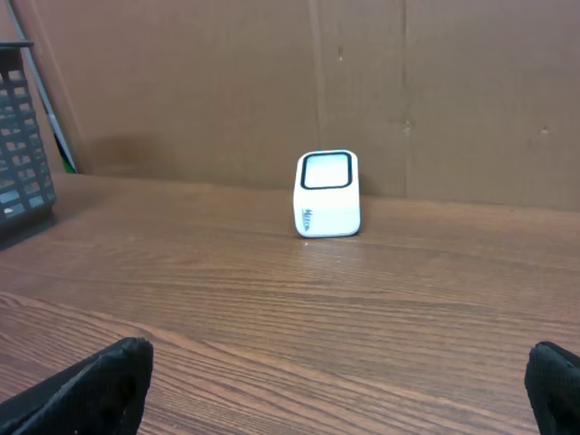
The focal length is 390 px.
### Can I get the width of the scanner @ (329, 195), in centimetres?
about 9.2 centimetres

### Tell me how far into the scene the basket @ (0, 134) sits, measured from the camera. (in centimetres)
about 54.9 centimetres

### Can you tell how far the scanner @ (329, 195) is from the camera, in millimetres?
about 526 millimetres

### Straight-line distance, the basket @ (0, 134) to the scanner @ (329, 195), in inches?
about 18.7 inches

